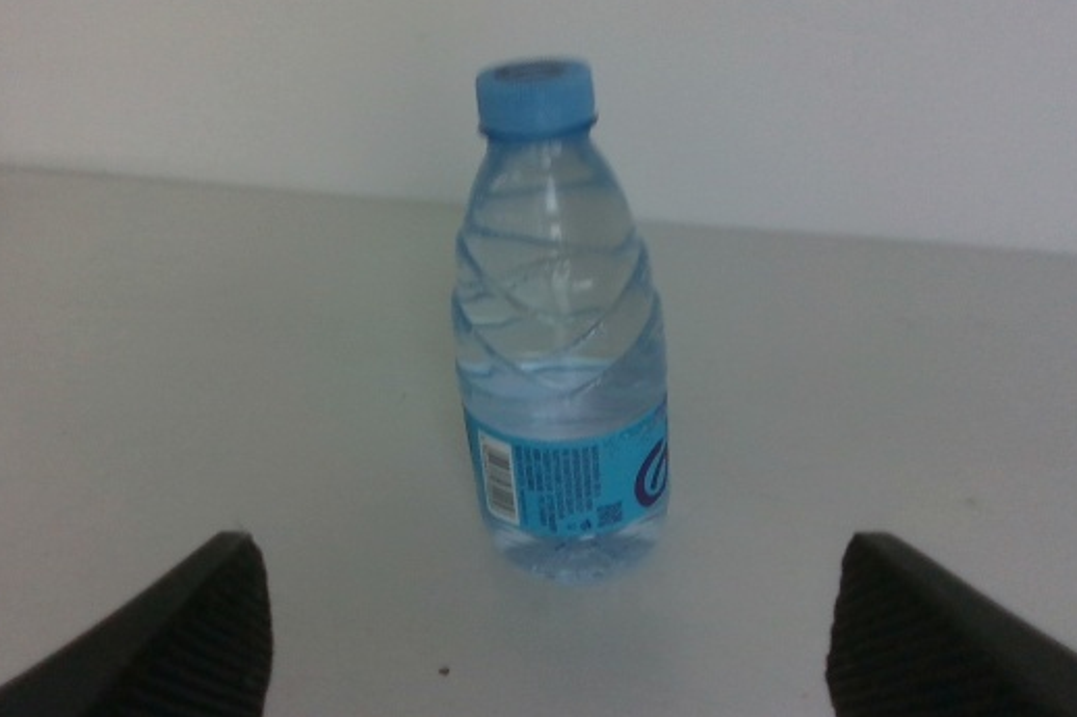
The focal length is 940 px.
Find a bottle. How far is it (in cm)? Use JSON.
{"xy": [562, 346], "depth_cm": 26.5}
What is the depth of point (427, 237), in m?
0.599
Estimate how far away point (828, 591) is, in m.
0.297
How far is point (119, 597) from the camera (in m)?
0.322
